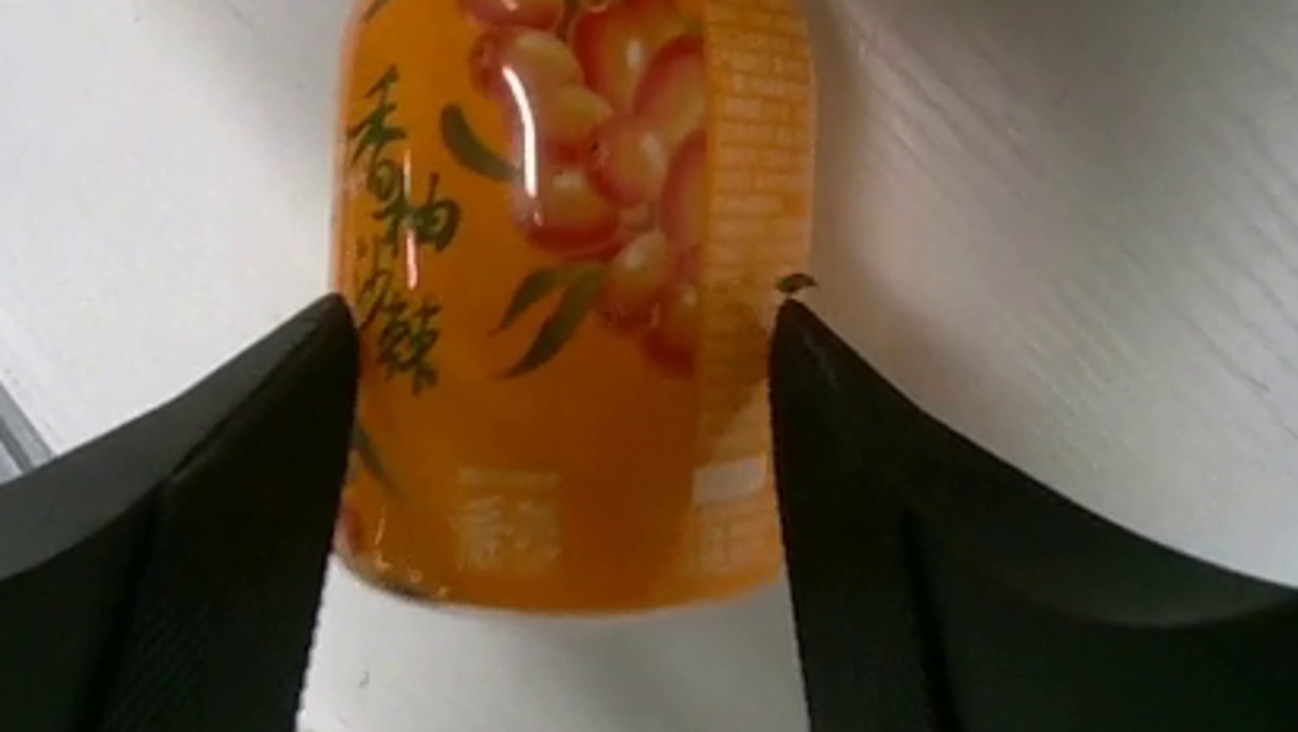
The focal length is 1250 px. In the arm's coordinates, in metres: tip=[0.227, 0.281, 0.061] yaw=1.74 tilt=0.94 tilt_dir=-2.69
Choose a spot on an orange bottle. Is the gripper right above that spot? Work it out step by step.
Orange bottle: at (567, 144)
Spot straight below the gripper: (562, 333)
Gap right in the image ≈ 0.007 m
Gap up in the image ≈ 0.022 m
Image right, in the arm's axes = (cos(yaw), sin(yaw)) = (cos(1.74), sin(1.74)) = (-0.168, 0.986)
Image up, in the arm's axes = (-sin(yaw), cos(yaw)) = (-0.986, -0.168)
Move = gap right × image right + gap up × image up = 0.007 × (-0.168, 0.986) + 0.022 × (-0.986, -0.168) = (-0.023, 0.003) m
New position = tip + move = (0.227, 0.281) + (-0.023, 0.003) = (0.204, 0.284) m
Distance to move = √((-0.023)² + 0.003²) = 0.023 m
Lined up (within 0.02 m)? 0.023 ≥ 0.02, so no
